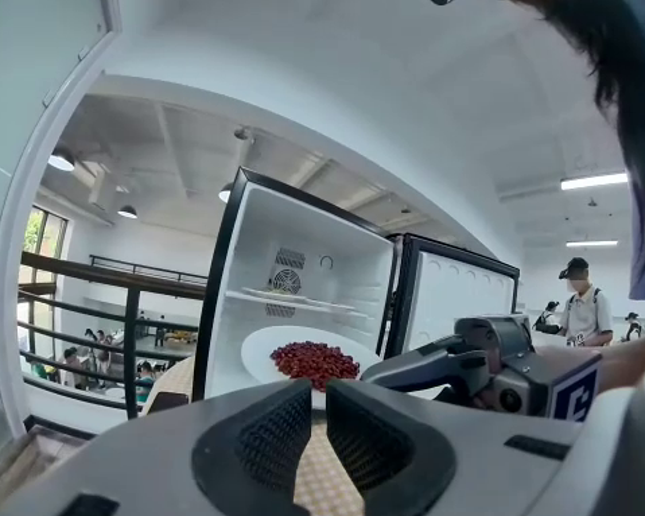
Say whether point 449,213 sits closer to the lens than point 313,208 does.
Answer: No.
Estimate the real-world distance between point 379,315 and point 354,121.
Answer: Roughly 1.71 m.
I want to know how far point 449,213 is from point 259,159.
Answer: Roughly 3.39 m.
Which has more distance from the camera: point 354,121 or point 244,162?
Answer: Point 244,162.
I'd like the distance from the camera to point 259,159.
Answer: Roughly 3.69 m.
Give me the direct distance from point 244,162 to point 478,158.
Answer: Roughly 4.27 m.
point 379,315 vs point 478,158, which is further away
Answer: Point 478,158.
